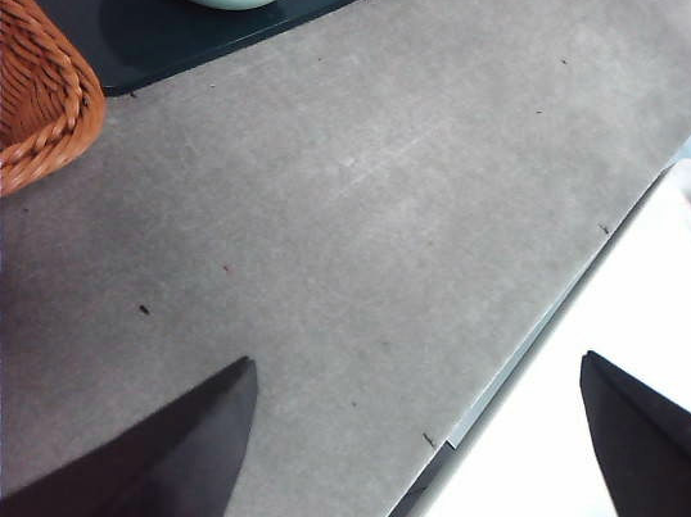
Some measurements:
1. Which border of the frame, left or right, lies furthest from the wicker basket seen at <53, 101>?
Right.
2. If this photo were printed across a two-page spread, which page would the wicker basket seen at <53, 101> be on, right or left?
Left.
